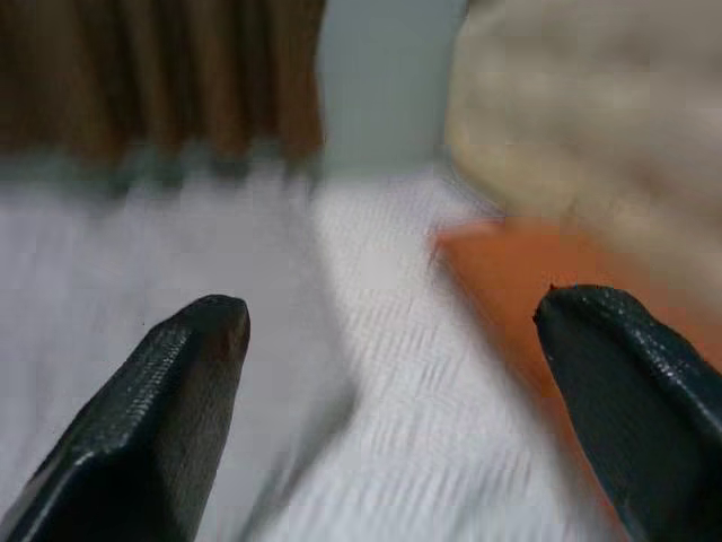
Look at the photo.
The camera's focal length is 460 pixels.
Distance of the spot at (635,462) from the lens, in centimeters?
Roughly 7.0 centimeters.
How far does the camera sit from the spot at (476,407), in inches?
Its depth is about 20.4 inches.
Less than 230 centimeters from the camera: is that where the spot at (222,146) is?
Yes
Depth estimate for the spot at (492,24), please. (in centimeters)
Approximately 90.0 centimeters.
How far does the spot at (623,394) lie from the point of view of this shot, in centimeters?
Close to 7.1 centimeters.
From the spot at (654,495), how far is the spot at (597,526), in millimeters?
Looks like 440 millimeters.
